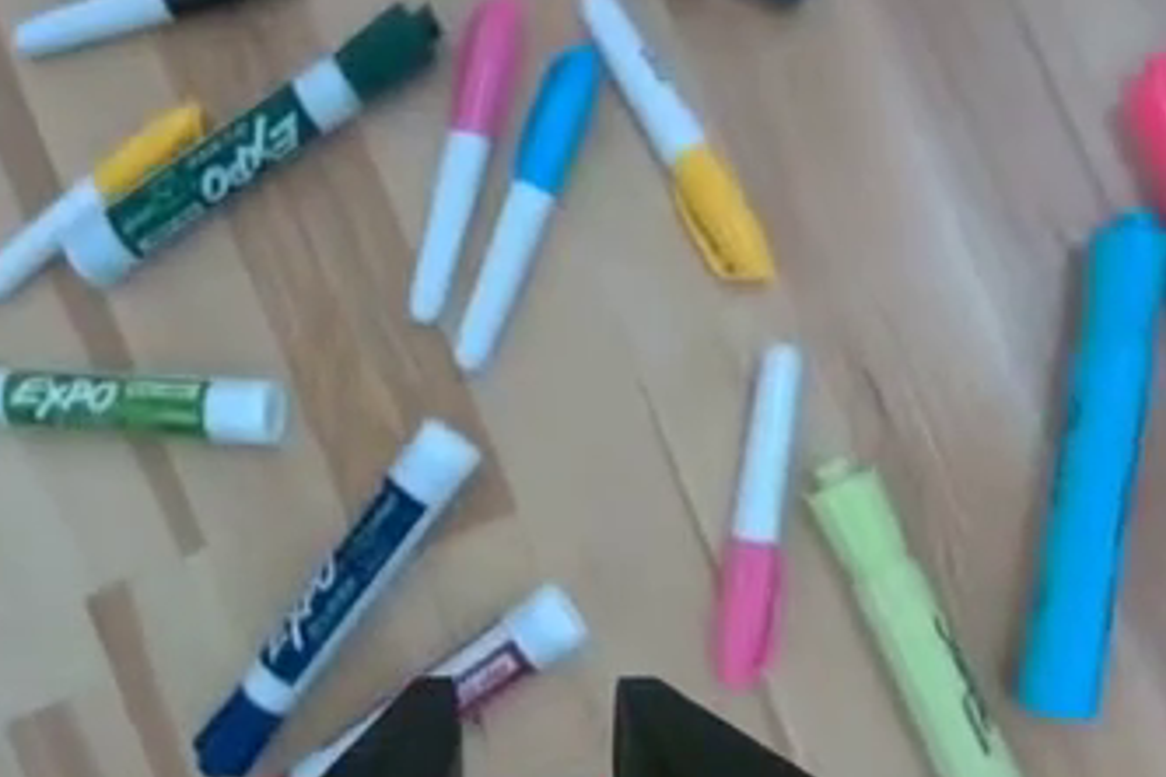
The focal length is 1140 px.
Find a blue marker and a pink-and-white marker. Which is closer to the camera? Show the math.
Blue marker: at (1136, 250), depth ≈ 26.1 cm
Pink-and-white marker: at (537, 635), depth ≈ 29.8 cm
Compare the depths: 26.1 < 29.8
Answer: blue marker
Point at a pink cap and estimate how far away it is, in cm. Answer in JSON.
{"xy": [488, 54], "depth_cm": 29.9}
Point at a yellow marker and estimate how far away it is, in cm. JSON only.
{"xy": [169, 134], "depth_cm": 31.8}
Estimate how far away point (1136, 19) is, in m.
0.272
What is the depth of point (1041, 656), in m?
0.273
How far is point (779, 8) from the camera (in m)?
0.291
